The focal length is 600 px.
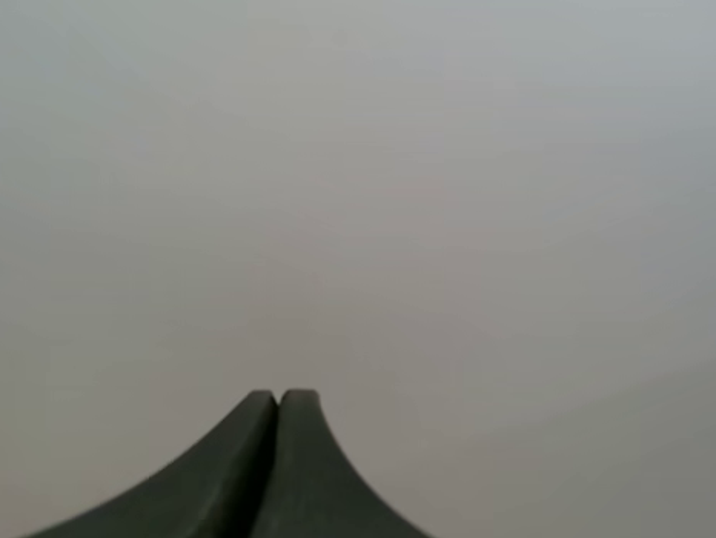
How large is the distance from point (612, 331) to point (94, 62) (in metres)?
0.396

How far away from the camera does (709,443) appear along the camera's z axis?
1.258 feet

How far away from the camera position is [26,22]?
417 millimetres

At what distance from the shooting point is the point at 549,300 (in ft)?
1.264

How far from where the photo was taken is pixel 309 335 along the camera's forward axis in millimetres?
418

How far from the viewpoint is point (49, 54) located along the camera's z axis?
417mm

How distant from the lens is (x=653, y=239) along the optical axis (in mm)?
369

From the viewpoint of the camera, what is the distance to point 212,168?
0.409m

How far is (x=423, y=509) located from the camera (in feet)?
1.399

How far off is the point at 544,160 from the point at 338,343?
0.597 ft

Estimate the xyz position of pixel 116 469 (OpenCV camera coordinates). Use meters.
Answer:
(-0.192, 0.159, 0.469)

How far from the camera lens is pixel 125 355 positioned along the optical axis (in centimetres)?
44.8

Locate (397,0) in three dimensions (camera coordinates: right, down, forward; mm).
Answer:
(25, -171, 374)

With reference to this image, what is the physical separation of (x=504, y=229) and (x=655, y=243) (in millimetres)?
92

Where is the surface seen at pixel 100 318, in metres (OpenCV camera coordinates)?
(-0.194, 0.038, 0.446)

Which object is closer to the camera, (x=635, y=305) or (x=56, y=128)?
(x=635, y=305)

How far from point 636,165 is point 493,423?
0.190 metres

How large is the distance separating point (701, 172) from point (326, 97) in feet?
0.778

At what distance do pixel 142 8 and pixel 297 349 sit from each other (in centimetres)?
25.9

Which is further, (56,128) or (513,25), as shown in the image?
(56,128)

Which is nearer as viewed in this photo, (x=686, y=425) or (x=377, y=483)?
(x=686, y=425)
